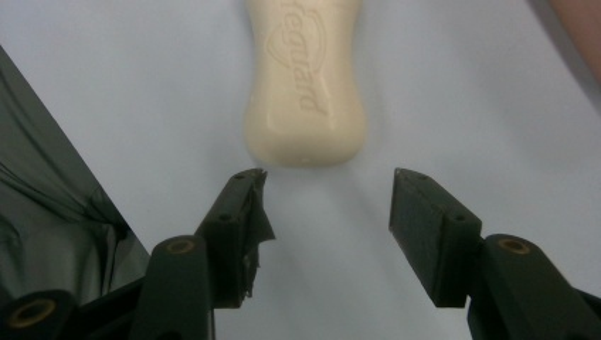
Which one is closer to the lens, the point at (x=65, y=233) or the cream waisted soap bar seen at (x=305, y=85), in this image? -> That would be the cream waisted soap bar seen at (x=305, y=85).
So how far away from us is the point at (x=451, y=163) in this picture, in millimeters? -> Depth: 145 mm.
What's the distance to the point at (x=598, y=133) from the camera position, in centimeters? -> Roughly 14 cm from the viewpoint.
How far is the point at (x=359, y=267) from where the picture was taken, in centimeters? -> Somewhere near 15 cm.
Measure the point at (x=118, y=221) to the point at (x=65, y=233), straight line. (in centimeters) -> I get 5 cm.
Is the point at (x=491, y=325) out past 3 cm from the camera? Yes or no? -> yes
